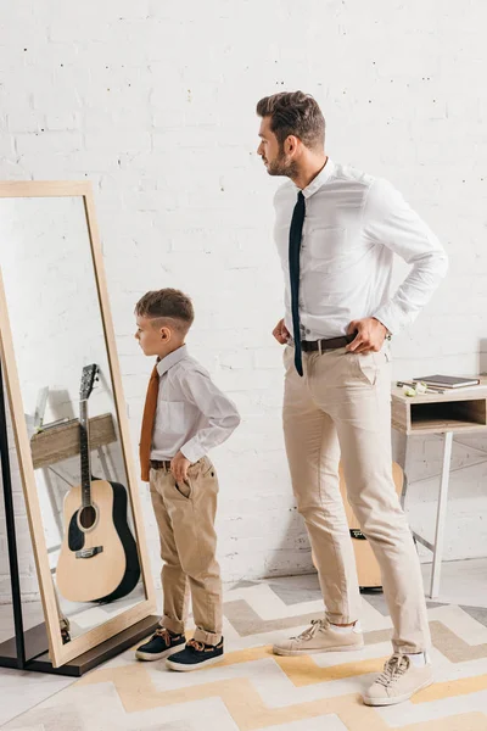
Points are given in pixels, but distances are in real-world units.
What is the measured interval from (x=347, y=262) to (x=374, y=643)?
111 centimetres

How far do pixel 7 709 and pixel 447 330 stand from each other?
1.93m

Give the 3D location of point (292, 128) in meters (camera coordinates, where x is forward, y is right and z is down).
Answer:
(2.35, 0.12, -0.59)

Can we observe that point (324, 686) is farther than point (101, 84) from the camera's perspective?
No

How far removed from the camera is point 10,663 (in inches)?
103

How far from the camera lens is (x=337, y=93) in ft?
10.5

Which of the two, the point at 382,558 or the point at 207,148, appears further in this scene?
the point at 207,148

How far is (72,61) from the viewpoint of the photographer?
3008 mm

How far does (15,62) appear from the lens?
2982 mm

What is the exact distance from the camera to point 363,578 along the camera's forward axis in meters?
3.12

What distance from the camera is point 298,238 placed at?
242cm

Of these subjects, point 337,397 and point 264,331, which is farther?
point 264,331

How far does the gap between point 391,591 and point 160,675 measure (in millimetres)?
666

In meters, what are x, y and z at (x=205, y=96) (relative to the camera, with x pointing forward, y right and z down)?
(3.10, -0.12, -0.87)

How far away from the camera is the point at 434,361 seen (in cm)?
339

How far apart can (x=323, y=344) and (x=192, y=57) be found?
1.21m

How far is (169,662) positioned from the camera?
101 inches

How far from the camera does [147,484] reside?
10.7 feet

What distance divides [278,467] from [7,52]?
63.8 inches

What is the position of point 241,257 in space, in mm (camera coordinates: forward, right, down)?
(3201, -6, -362)

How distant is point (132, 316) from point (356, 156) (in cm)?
93
